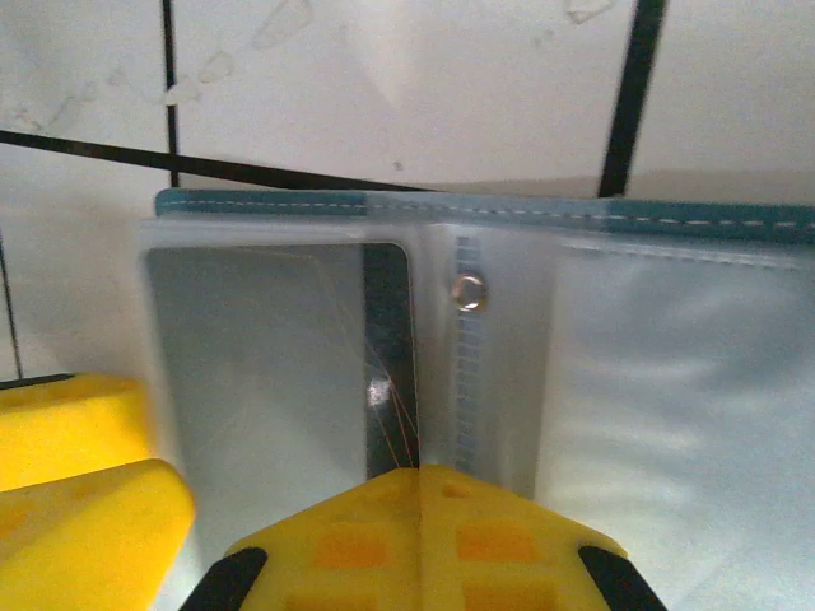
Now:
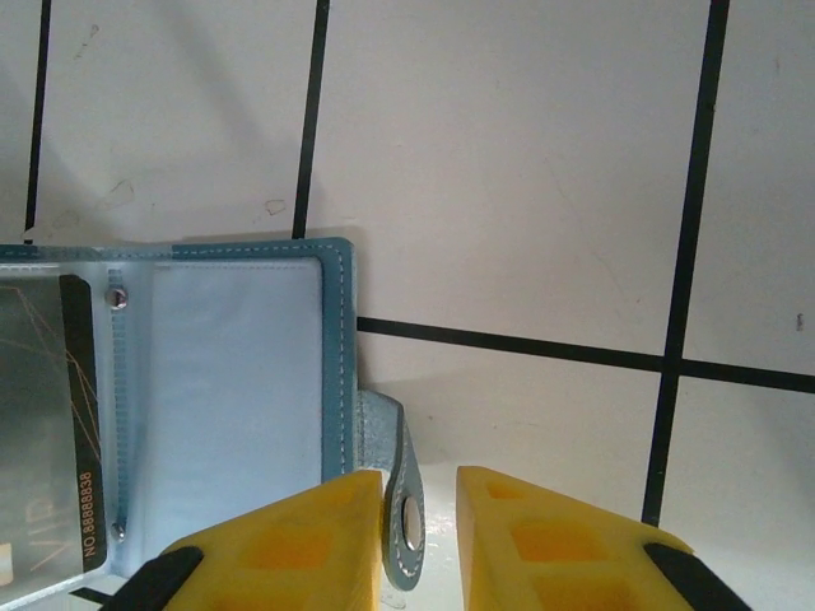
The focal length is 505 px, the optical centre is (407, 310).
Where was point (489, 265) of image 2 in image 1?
out of view
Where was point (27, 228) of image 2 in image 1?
[168, 87]
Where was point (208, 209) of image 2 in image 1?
[442, 25]
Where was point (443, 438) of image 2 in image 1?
out of view
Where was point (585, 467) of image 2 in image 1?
out of view
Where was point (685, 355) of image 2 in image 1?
out of view
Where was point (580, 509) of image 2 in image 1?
on the gripper
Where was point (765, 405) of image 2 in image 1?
out of view
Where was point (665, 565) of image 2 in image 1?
on the gripper
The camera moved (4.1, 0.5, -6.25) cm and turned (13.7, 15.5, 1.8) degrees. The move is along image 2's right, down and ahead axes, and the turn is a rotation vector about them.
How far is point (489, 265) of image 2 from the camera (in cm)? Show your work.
In image 1: out of view, so can't triangulate
Estimated depth ~ 12.9 cm
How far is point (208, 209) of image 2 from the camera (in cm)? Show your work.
In image 1: (442, 25)
Lens distortion: small
Corrected for the turn = (442, 25) rotated by (-13.7, -15.5, -1.8) degrees = (300, 166)
Parallax in x = 300 - 208 = 92 px
Pixels from centre = 300 - 407 = -107 px
Depth = (focal length * move right - pixels from centre * move ahead) / parallax = (505 * 4.1 - (-107) * (-6.25)) / 92 = (2070.5 - 668.75) / 92 = 1401.75 / 92 = 15.2 cm
